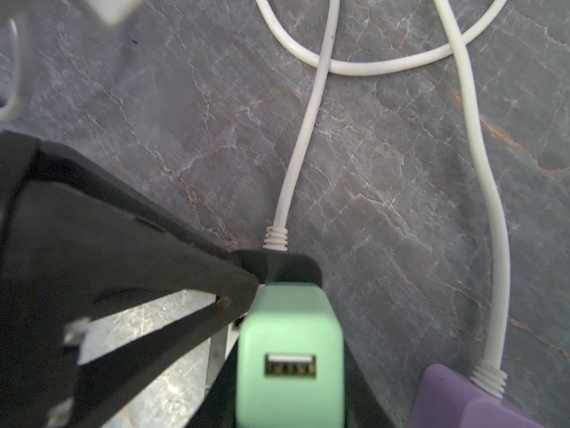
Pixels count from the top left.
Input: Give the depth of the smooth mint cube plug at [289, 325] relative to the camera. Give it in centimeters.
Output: 5.8 centimeters.
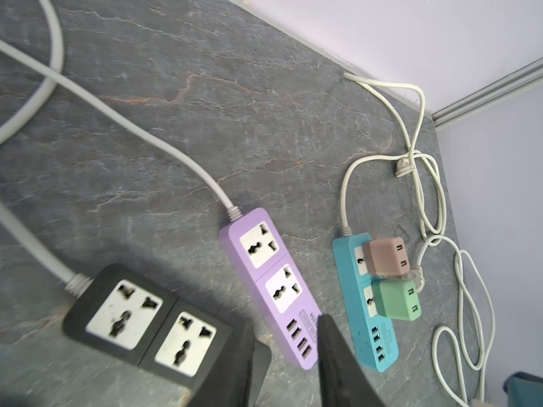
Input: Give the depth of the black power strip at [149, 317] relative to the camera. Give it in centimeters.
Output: 17.7 centimeters.
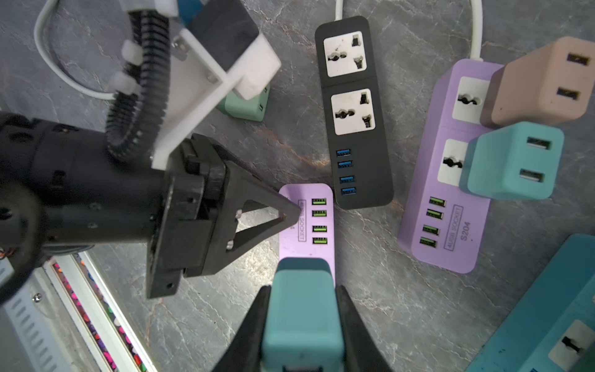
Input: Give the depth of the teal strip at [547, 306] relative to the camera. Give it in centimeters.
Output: 16.3 centimeters.
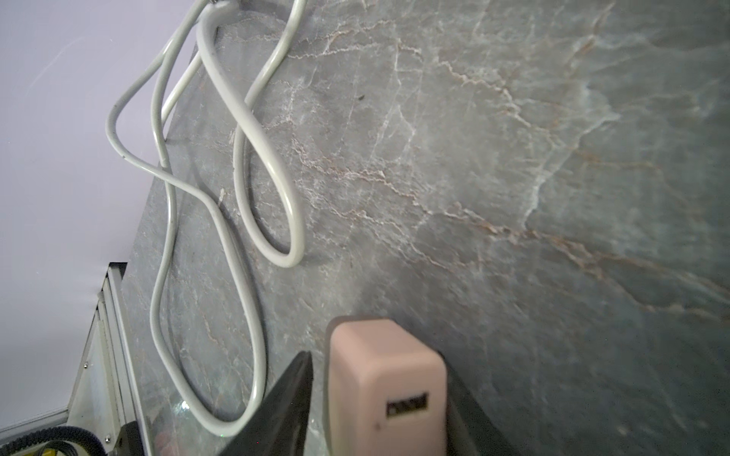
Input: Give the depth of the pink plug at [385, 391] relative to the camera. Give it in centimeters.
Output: 6.5 centimeters.
